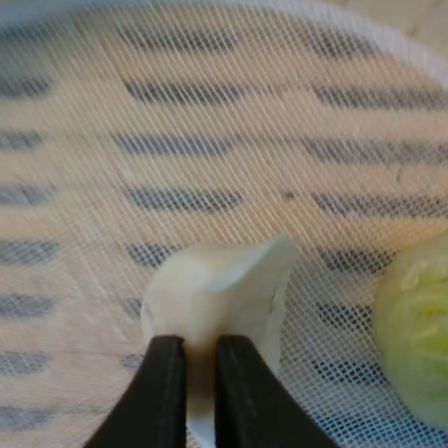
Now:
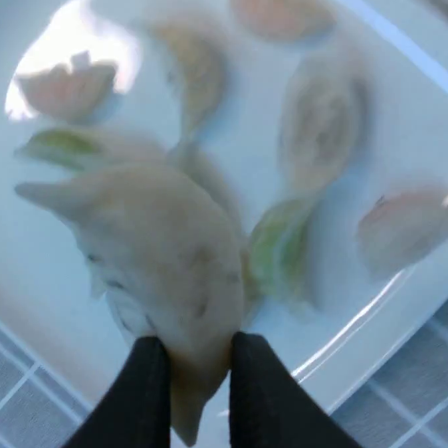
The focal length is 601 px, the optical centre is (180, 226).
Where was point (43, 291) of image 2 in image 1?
out of view
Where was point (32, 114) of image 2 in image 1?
out of view
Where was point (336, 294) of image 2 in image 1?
out of view
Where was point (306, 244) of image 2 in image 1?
out of view
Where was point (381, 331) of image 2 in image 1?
out of view
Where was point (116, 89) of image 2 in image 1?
out of view
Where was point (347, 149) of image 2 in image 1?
out of view
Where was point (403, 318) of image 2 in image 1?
out of view
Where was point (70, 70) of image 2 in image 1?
out of view
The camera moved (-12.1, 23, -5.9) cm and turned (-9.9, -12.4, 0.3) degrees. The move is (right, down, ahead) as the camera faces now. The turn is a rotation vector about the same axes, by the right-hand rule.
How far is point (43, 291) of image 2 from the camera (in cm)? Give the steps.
Match in image 1: out of view, so can't triangulate
Depth: about 28.3 cm
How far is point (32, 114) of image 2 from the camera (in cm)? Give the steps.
Match in image 1: out of view, so can't triangulate
Depth: about 27.7 cm
